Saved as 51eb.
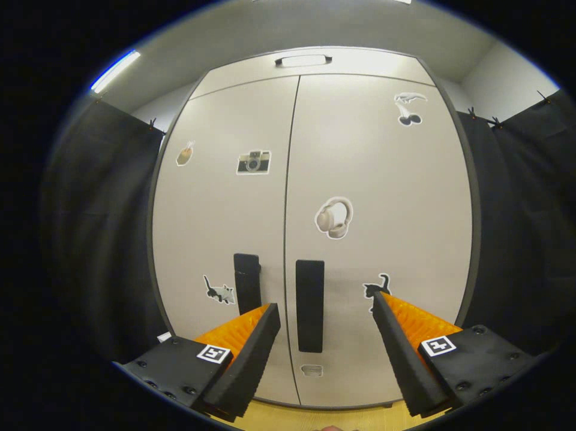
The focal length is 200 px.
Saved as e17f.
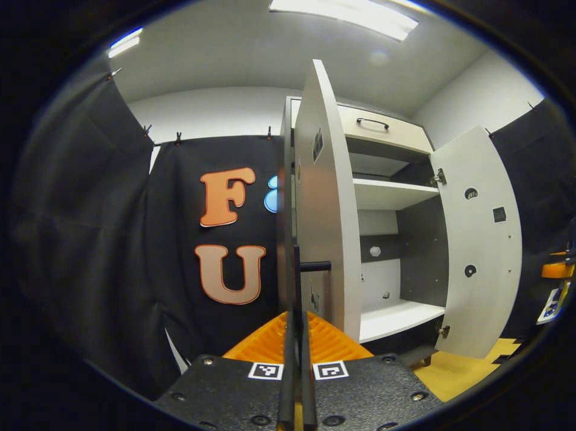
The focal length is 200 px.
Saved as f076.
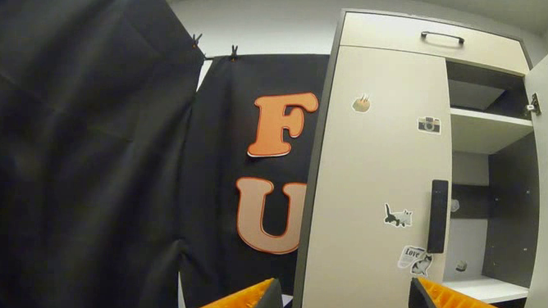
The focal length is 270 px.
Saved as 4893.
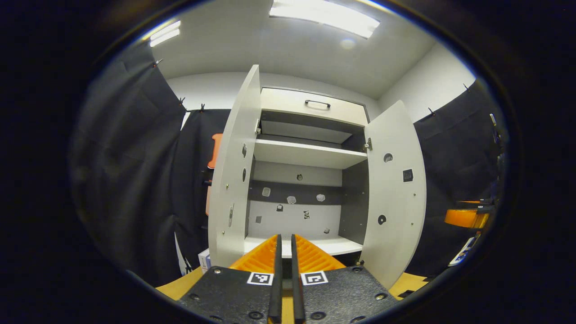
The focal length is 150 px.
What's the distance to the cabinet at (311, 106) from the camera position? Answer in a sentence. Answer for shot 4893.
The depth is 0.571 meters.
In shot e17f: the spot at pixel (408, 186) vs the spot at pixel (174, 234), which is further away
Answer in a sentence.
The spot at pixel (174, 234) is more distant.
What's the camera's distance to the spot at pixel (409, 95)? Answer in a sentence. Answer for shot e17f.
Its depth is about 1.473 meters.
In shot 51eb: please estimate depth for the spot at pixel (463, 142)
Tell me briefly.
About 0.177 meters.
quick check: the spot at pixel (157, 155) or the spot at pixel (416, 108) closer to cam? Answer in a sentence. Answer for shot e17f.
The closer one is the spot at pixel (157, 155).
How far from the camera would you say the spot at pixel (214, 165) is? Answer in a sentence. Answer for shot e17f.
The depth is 0.890 meters.
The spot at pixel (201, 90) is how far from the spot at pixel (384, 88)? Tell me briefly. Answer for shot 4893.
approx 2.823 meters
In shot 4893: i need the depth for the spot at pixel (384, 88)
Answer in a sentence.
I'd estimate 1.667 meters.
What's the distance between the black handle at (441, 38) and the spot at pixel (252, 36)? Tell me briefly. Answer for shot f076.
roughly 1.569 meters
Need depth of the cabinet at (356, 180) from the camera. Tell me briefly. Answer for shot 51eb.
Depth: 0.219 meters.
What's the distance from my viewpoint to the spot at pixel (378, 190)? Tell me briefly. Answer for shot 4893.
Looks like 0.456 meters.
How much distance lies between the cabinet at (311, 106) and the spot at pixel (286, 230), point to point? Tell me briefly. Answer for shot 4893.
Somewhere around 0.717 meters.
